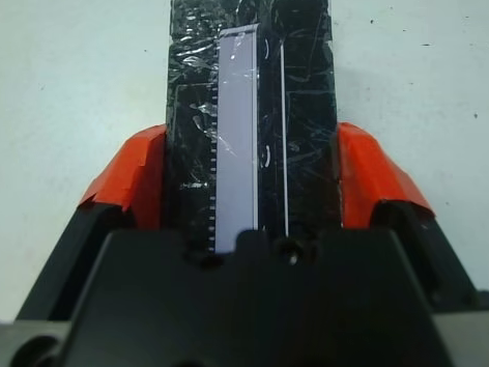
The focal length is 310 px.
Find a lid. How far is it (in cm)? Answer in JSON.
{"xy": [250, 99], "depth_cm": 11.1}
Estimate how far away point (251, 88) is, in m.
0.112
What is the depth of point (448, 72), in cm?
15.4
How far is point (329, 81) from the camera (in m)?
0.113
